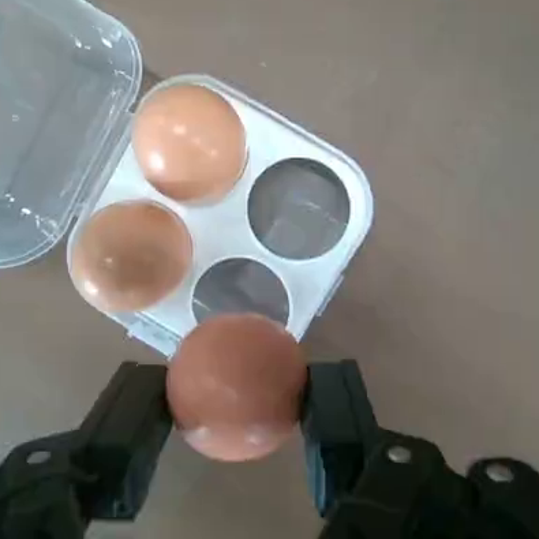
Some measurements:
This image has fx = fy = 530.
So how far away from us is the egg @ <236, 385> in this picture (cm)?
12
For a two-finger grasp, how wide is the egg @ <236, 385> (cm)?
3
